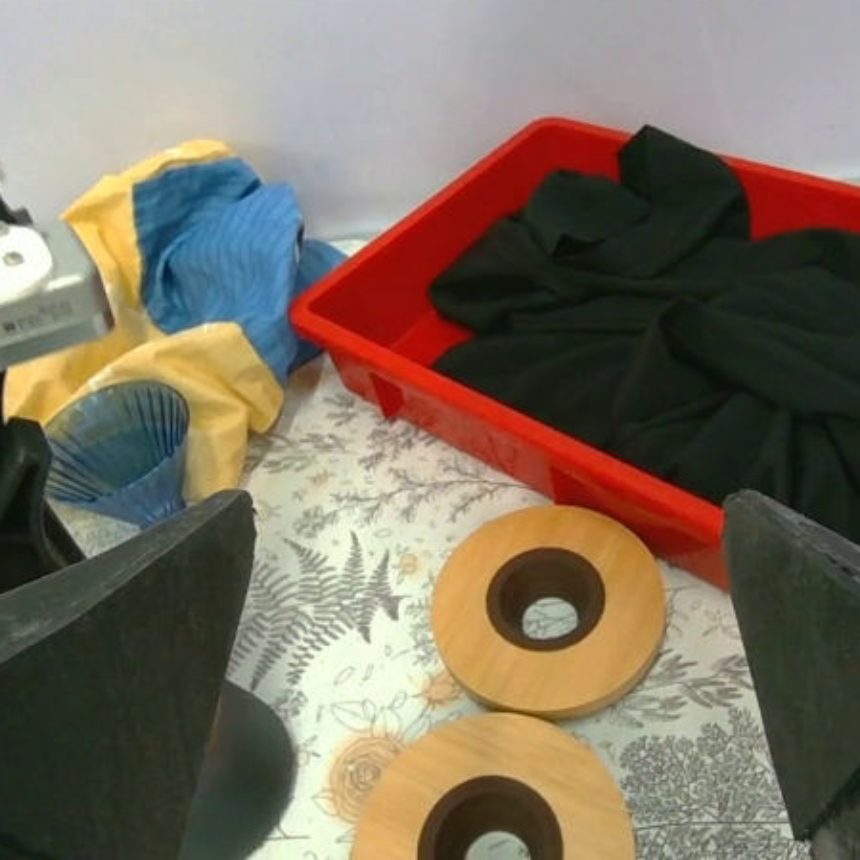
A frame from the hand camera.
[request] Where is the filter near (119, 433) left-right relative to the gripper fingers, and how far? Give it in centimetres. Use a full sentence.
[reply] The TCP must translate sideways to align with the filter near (119, 433), by 23.2cm to the left.
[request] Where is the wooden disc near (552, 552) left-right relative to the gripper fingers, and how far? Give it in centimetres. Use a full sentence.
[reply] The TCP must translate sideways to align with the wooden disc near (552, 552), by 3.3cm to the right.
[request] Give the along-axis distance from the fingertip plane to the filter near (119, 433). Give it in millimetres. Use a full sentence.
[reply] Along the tool axis, the filter near (119, 433) sits beyond the tool tip by 238mm.
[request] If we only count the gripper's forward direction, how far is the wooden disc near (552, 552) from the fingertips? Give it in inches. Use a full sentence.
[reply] Depth-wise, along the approach, the wooden disc near (552, 552) lies in front of the fingers by 5.6in.
